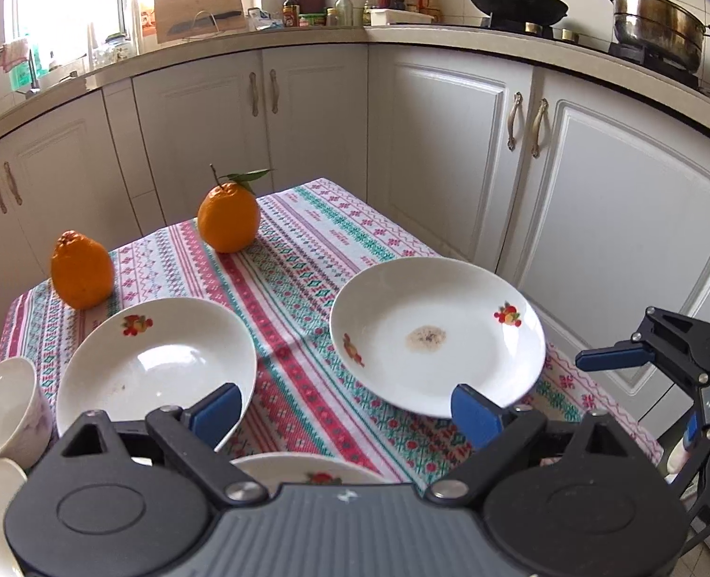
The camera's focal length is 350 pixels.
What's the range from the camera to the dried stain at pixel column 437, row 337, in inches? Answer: 11.9
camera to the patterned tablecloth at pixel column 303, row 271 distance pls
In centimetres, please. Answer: 38.3
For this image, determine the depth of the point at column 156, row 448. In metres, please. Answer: 0.081
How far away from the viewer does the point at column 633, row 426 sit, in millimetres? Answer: 218
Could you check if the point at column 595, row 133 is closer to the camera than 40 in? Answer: Yep
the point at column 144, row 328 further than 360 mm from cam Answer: Nope
